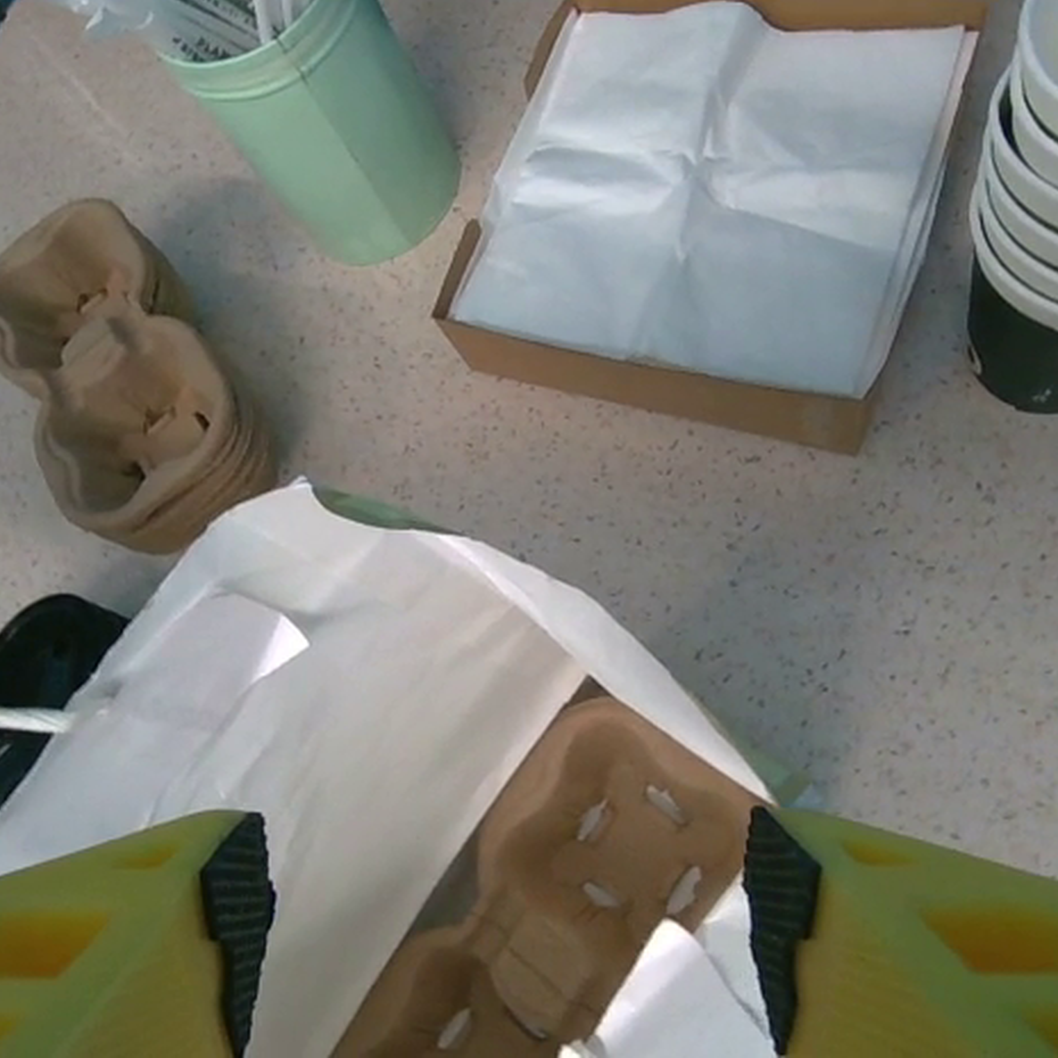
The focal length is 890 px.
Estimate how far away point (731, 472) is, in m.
0.424
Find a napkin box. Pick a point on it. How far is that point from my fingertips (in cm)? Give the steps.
Where the fingertips would meet: pixel (505, 852), depth ≈ 9.3 cm
Napkin box: pixel (715, 169), depth ≈ 42.8 cm
Ahead = object depth - fingertip depth = 42.8 - 9.3 = 33.5 cm
Right of the fingertips ≈ 10.6 cm
Down from the fingertips ≈ -20.4 cm
Total distance = √(ahead² + right² + down²) = √(33.5² + 10.6² + (-20.4)²) = 40.6 cm
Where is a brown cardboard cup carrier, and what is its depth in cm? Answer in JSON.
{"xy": [638, 874], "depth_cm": 37.8}
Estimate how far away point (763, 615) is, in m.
0.399
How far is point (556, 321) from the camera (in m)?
0.425
